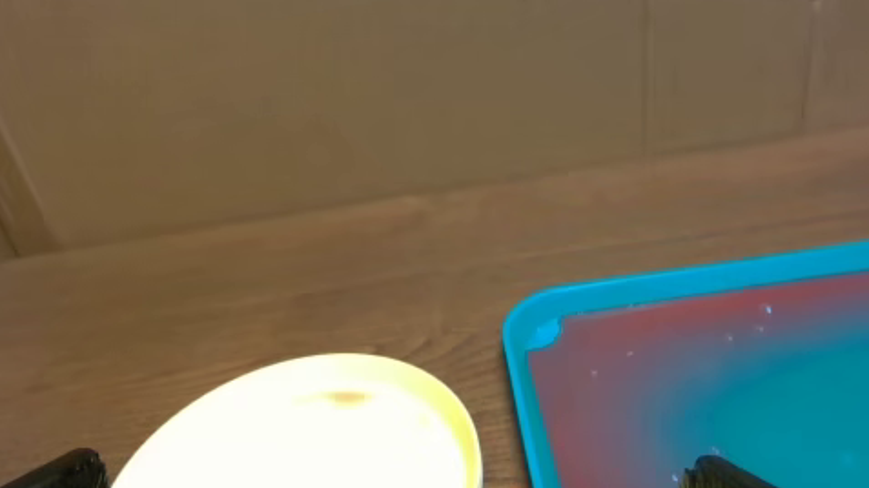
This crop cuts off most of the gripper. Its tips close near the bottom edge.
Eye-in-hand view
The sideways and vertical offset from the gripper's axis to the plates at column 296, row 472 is 5.4 cm to the left and 16.2 cm down.
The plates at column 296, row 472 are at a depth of 31.5 cm.
